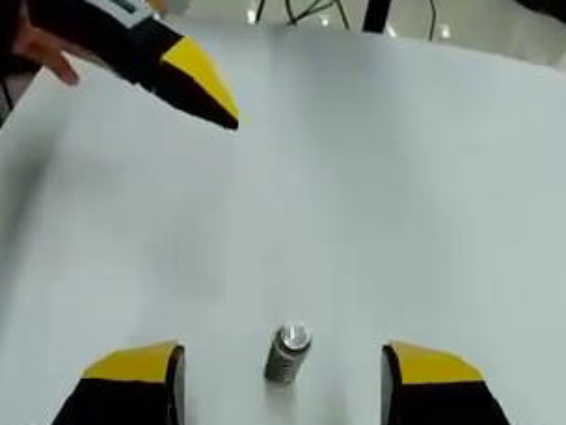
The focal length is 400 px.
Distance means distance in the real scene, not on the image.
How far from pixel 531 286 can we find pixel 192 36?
0.418 metres

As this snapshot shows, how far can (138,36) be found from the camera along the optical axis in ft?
0.538

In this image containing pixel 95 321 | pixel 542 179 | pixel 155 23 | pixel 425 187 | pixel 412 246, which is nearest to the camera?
pixel 155 23

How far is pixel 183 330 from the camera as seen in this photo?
202 mm

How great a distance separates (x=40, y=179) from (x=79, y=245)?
73 millimetres

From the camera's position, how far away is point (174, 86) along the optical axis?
0.174 m

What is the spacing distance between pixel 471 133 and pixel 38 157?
392mm

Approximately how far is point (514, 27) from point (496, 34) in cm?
60.4

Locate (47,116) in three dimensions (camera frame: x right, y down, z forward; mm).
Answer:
(-209, -81, 297)

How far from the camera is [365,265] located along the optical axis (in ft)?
0.799

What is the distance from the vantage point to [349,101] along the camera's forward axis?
35.7 centimetres

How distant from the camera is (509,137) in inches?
14.15

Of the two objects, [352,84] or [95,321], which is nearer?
[95,321]

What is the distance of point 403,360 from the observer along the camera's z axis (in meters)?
0.100

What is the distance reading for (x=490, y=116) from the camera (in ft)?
1.249

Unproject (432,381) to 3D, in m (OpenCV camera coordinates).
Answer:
(0.038, 0.043, 0.088)

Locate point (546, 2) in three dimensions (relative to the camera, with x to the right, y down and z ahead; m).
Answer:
(3.386, -2.541, 3.648)

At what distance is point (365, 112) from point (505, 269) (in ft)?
0.609

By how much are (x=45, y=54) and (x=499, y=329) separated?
343 millimetres

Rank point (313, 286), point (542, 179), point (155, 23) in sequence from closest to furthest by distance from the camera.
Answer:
1. point (155, 23)
2. point (313, 286)
3. point (542, 179)

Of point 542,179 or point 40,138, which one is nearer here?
point 40,138

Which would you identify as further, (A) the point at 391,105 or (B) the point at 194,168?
(A) the point at 391,105

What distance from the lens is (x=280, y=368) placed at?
0.173 m
